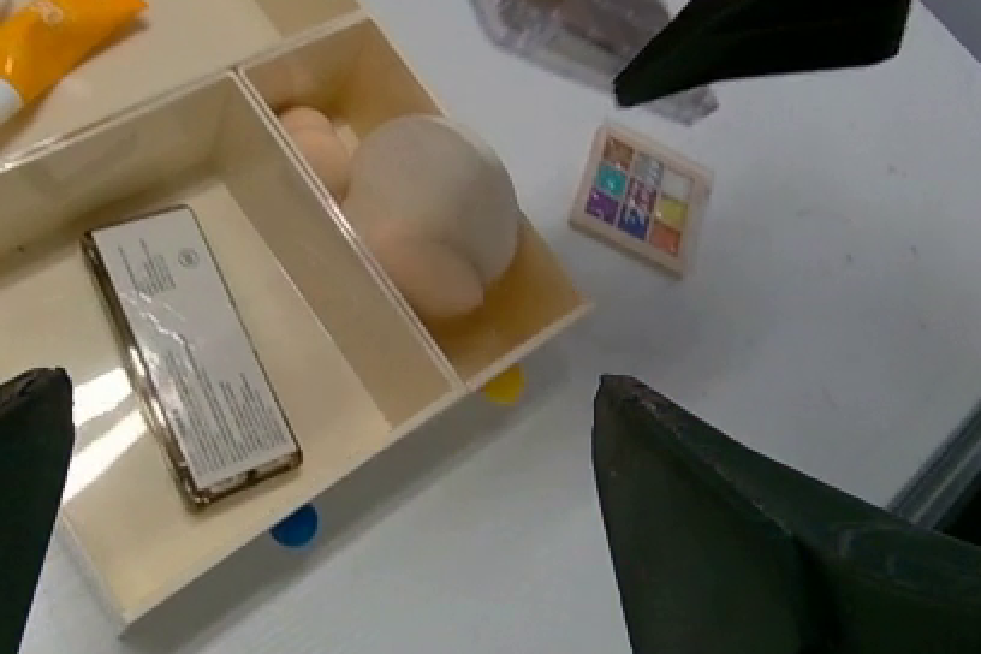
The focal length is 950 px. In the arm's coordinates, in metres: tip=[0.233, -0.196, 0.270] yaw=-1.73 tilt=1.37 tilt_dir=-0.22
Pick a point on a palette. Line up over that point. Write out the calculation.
Palette: at (645, 193)
Spot straight below the gripper: (187, 585)
Error right in the image ≈ 0.234 m
Error up in the image ≈ 0.231 m
Image right, in the arm's axes = (cos(yaw), sin(yaw)) = (cos(-1.73), sin(-1.73)) = (-0.159, -0.987)
Image up, in the arm's axes = (-sin(yaw), cos(yaw)) = (0.987, -0.159)
Move = error right × image right + error up × image up = 0.234 × (-0.159, -0.987) + 0.231 × (0.987, -0.159) = (0.191, -0.268) m
Target = tip + move = (0.233, -0.196) + (0.191, -0.268) = (0.424, -0.464) m
Distance to move = √(0.191² + (-0.268)²) = 0.329 m
Lined up to begin with (within 0.02 m)? 0.329 ≥ 0.02, so no
